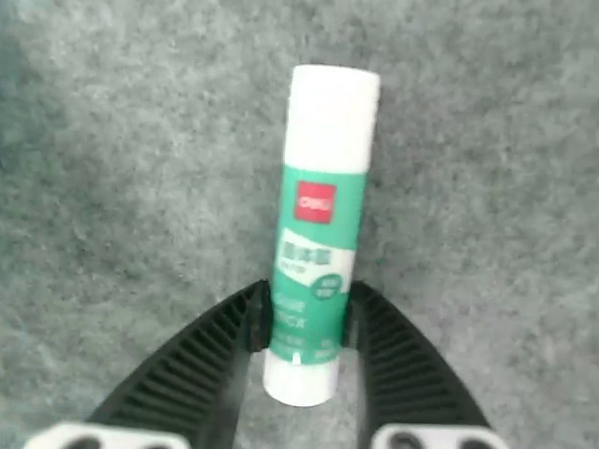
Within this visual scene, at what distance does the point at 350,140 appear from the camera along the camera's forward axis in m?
0.102

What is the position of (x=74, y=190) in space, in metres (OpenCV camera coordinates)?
(-0.066, -0.010, 0.131)

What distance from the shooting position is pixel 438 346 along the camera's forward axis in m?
0.127

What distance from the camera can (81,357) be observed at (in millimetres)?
142

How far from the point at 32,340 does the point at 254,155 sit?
94 mm

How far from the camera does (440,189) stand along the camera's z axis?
0.389ft

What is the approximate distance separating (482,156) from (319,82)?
0.167 ft

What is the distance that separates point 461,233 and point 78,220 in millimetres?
111

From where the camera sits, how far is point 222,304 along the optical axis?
4.38 inches

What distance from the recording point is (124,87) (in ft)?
0.404

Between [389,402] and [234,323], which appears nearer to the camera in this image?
[389,402]

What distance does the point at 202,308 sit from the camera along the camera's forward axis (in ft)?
0.437

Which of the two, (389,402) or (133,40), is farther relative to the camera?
(133,40)

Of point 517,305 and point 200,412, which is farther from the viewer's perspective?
point 517,305

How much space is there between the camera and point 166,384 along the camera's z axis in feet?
0.290

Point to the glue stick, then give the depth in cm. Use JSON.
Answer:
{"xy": [325, 189], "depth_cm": 10.5}

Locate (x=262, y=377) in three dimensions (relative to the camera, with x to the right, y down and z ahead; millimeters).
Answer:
(-12, 48, 136)

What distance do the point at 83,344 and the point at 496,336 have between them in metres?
0.126
